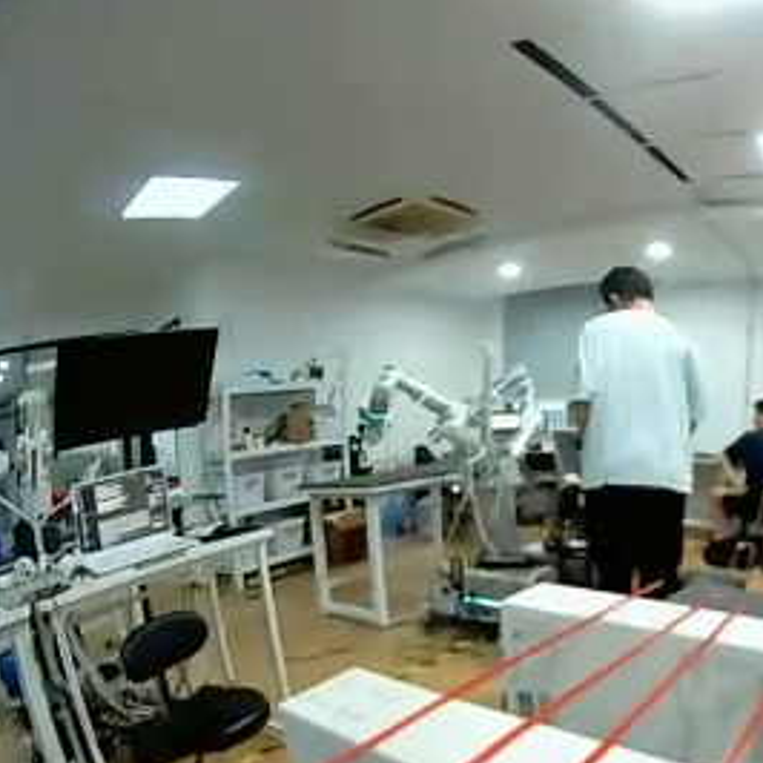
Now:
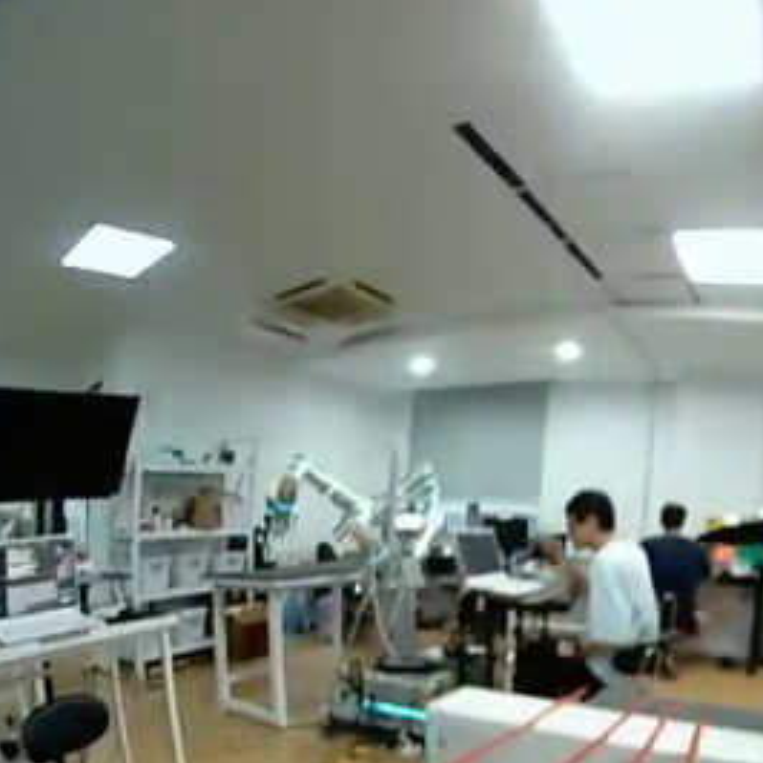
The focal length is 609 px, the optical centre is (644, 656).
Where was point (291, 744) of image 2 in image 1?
[391, 641]
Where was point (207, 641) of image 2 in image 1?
[306, 549]
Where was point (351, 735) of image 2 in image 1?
[452, 630]
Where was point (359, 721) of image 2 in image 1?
[460, 616]
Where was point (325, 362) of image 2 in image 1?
[410, 275]
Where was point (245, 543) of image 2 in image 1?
[340, 452]
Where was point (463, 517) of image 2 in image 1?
[560, 415]
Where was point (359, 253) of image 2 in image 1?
[430, 169]
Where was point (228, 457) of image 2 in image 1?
[317, 373]
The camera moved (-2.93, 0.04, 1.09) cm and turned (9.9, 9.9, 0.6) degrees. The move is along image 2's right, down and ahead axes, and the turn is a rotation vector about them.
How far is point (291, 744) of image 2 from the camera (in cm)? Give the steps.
In image 1: (391, 641)
Lens distortion: too large to triangulate
Estimated depth: about 249.1 cm
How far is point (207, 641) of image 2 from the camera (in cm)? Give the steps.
In image 1: (306, 549)
Lens distortion: too large to triangulate
Estimated depth: about 373.6 cm
